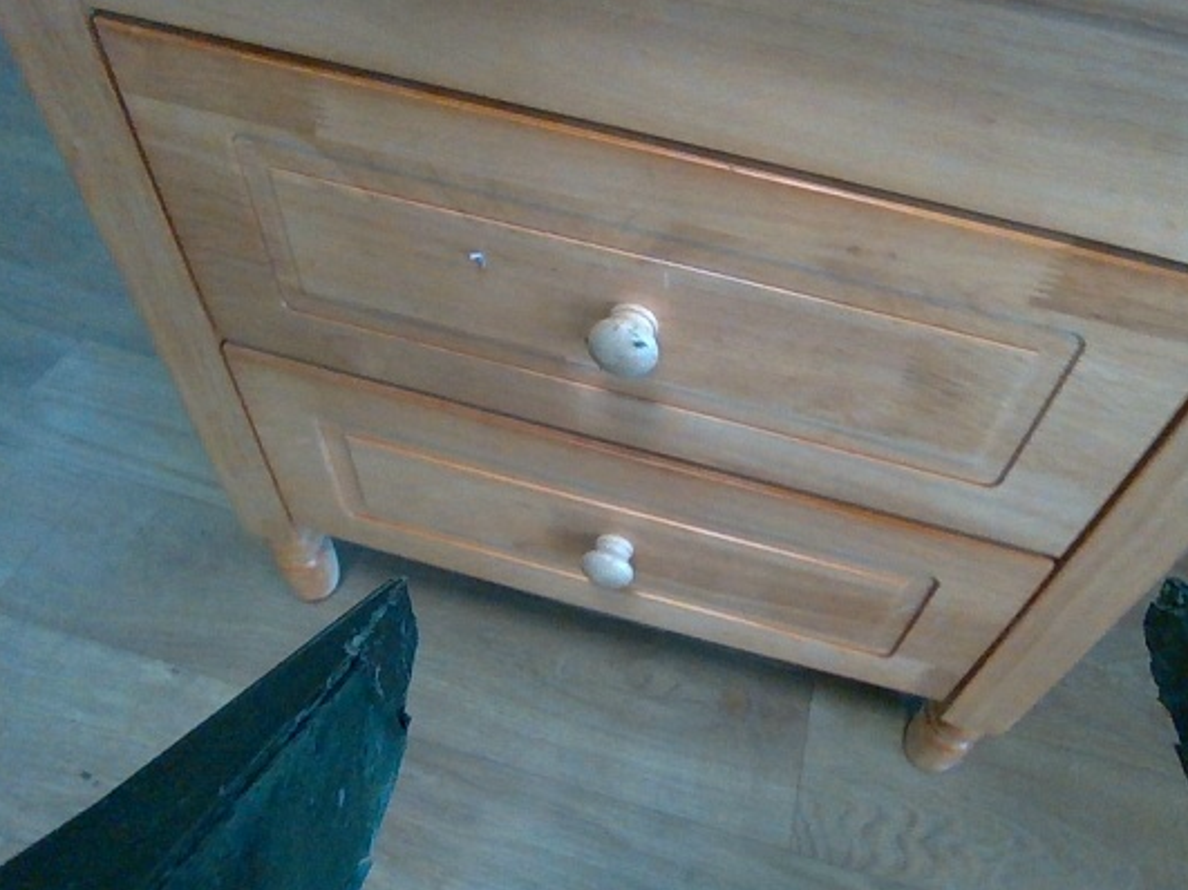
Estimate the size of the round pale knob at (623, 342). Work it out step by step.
Real size: about 2.5 cm
Edge pixels: (623, 305), (623, 376)
Size in the image = 376 - 305 = 71 px
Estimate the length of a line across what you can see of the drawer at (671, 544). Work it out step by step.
Real size: about 37.0 cm
Edge pixels: (260, 437), (996, 630)
Size in the image = sqrt((996 - 260)^2 + (630 - 437)^2) = 761 px
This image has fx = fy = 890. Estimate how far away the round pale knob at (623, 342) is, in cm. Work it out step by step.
Depth = focal length * real size / size in the image = 890 * 2.5 / 71 = 31.3 cm
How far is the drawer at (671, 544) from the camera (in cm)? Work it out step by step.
Depth = focal length * real size / size in the image = 890 * 37.0 / 761 = 43.3 cm
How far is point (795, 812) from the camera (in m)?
0.541
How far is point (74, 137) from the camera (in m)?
0.317
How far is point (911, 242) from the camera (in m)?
0.272
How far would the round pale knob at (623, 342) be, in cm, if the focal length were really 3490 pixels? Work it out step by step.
Depth = focal length * real size / size in the image = 3490 * 2.5 / 71 = 122.9 cm
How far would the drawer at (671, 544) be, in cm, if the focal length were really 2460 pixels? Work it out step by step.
Depth = focal length * real size / size in the image = 2460 * 37.0 / 761 = 119.6 cm
